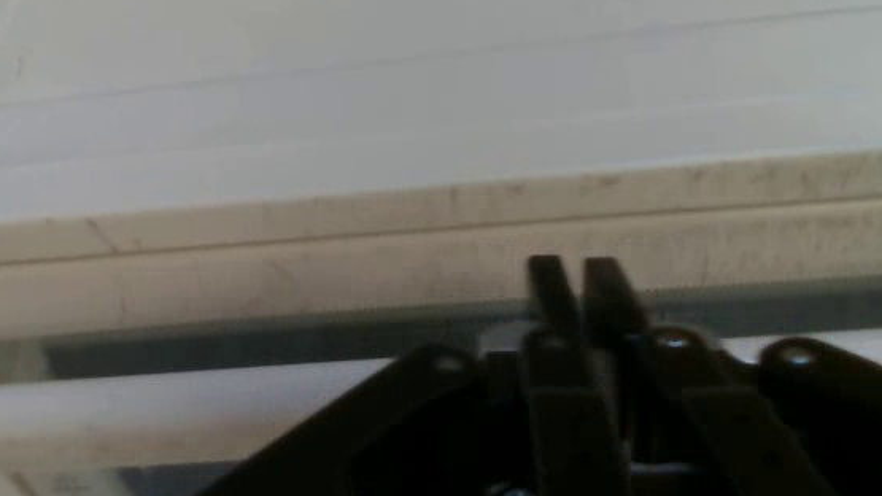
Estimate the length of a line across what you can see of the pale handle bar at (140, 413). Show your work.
Real size ≈ 2.0 cm
Edges: (138, 378), (143, 465)
Apparent size = √((143 - 138)² + (465 - 378)²) = 87 px
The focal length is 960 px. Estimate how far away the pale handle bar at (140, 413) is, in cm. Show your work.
Depth = focal length · real size / apparent size = 960 · 2.0 / 87 = 22.1 cm
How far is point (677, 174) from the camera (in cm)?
24.4
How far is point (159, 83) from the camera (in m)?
0.299
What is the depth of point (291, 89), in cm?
28.7
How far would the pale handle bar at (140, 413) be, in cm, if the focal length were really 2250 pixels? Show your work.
Depth = focal length · real size / apparent size = 2250 · 2.0 / 87 = 51.7 cm
